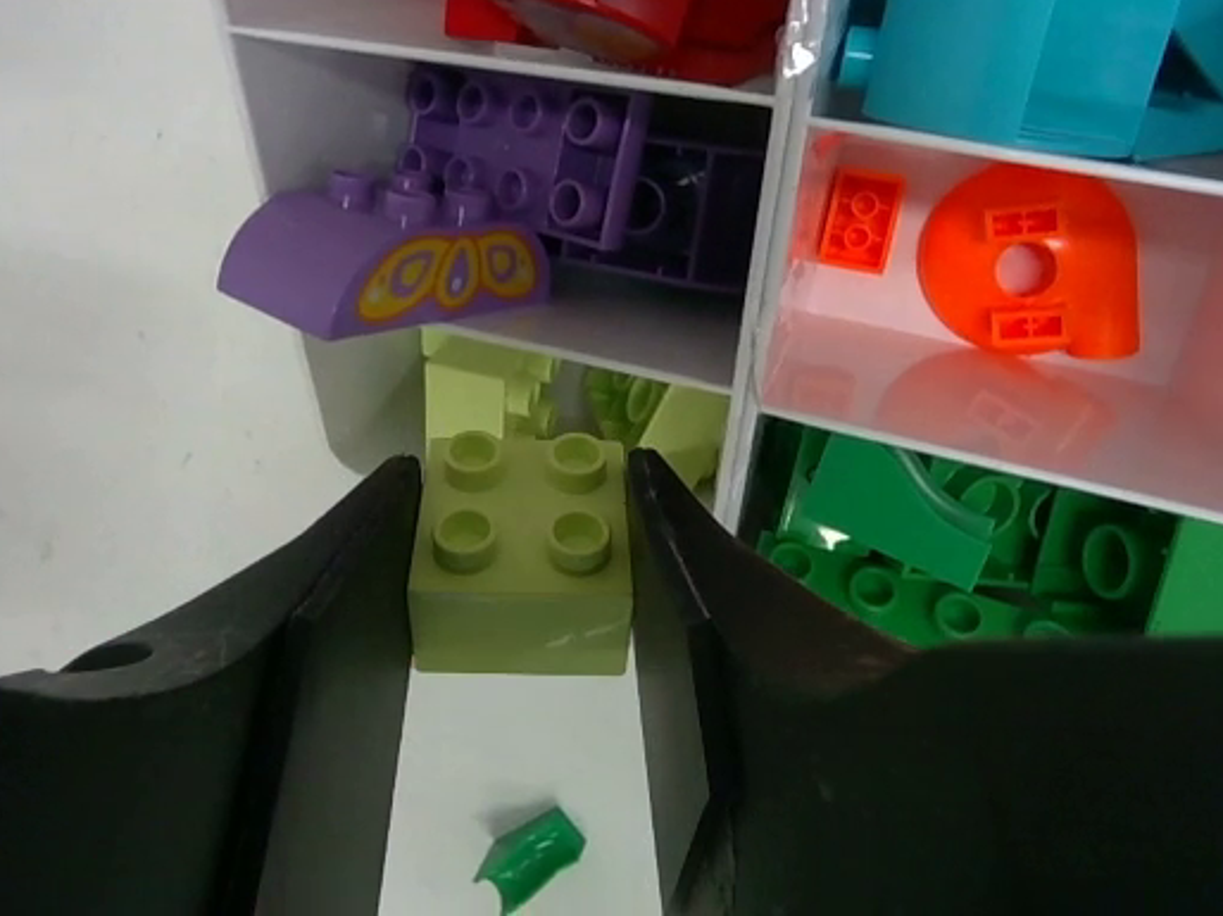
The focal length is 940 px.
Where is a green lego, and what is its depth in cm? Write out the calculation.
Position in the image: (519, 588)
Edge pixels: (521, 438), (521, 672)
Size in the image = 672 - 438 = 234 px
Actual size ≈ 3.4 cm
Distance from the camera = focal length × actual size / size in the image = 940 × 3.4 / 234 = 13.7 cm
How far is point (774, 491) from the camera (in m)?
0.195
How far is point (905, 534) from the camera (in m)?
0.164
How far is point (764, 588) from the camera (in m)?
0.089
